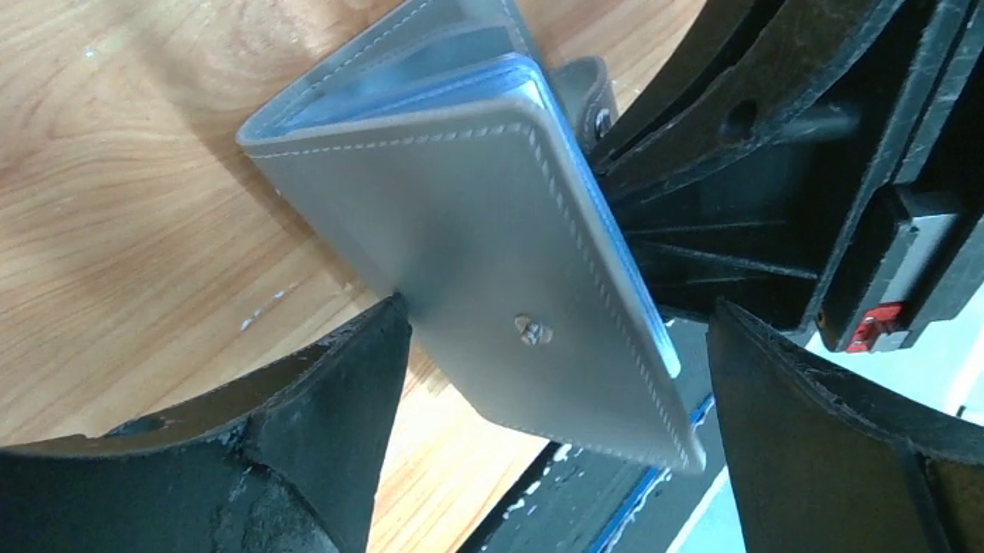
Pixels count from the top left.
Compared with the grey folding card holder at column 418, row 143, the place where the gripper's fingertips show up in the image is lower.
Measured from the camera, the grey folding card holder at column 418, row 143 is 10.4 centimetres away.
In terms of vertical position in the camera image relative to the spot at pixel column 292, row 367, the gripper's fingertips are further up.
